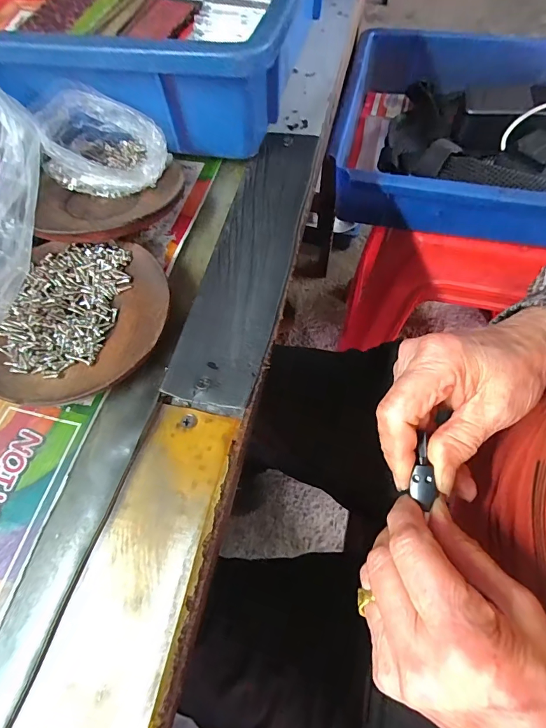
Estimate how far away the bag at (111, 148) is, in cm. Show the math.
Opposite edges: (40, 141), (166, 142)
Physical size ≈ 8.8 cm
Apparent size = √((166 − 40)² + (142 − 141)²) = 126 px
Focal length ≈ 390 px
Depth = focal length × physical size ÷ apparent size = 390 × 8.8 ÷ 126 = 27.2 cm
